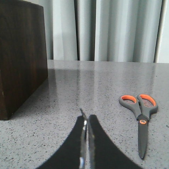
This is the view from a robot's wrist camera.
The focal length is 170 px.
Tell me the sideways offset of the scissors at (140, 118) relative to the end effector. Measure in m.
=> Right by 0.097 metres.
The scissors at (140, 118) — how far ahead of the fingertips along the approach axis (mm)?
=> 165 millimetres.
